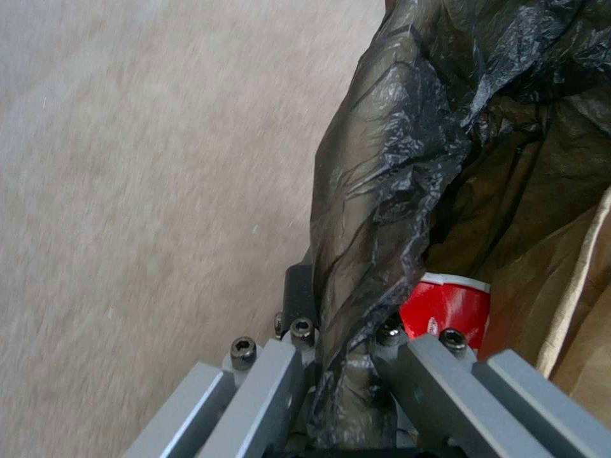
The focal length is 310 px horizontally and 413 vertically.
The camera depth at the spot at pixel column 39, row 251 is 34 cm.
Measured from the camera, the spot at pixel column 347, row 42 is 58 cm away.
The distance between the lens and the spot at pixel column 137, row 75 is 46 cm.
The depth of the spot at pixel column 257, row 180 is 43 cm.
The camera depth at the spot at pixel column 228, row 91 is 48 cm.
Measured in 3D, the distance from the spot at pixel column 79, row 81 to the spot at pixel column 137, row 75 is 8 cm.
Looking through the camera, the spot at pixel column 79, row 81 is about 44 cm away.
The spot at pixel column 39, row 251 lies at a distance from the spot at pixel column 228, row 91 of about 29 cm.
